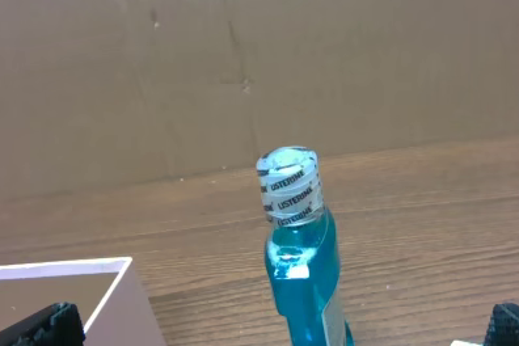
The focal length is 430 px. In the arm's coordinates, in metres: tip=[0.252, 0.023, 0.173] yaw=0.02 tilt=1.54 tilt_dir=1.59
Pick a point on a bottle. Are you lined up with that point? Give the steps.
Bottle: pixel (307, 298)
Spot straight below the gripper: below the image
Error right in the image ≈ 0.001 m
Error up in the image ≈ 0.088 m
Image right, in the arm's axes = (cos(yaw), sin(yaw)) = (cos(0.02), sin(0.02)) = (1.000, 0.020)
Image up, in the arm's axes = (-sin(yaw), cos(yaw)) = (-0.020, 1.000)
Move = error right × image right + error up × image up = 0.001 × (1.000, 0.020) + 0.088 × (-0.020, 1.000) = (-0.001, 0.088) m
Goal = tip + move = (0.252, 0.023) + (-0.001, 0.088) = (0.251, 0.111) m
Distance to move = √((-0.001)² + 0.088²) = 0.088 m
Lined up (within 0.02 m)? 0.088 ≥ 0.02, so no
